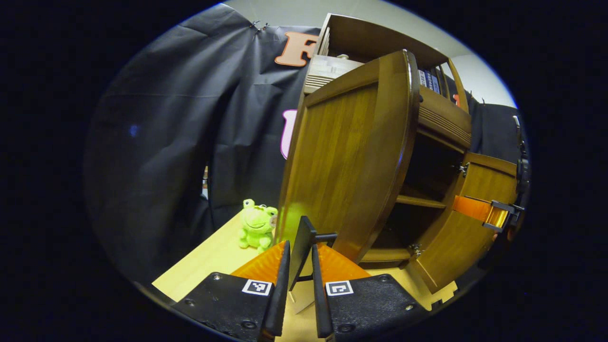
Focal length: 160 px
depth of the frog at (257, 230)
Looks like 48.9 cm.
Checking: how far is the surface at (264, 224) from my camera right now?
Depth: 50.4 cm.
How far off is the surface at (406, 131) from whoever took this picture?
Roughly 8.3 cm.
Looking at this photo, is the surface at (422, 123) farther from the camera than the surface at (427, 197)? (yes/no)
no
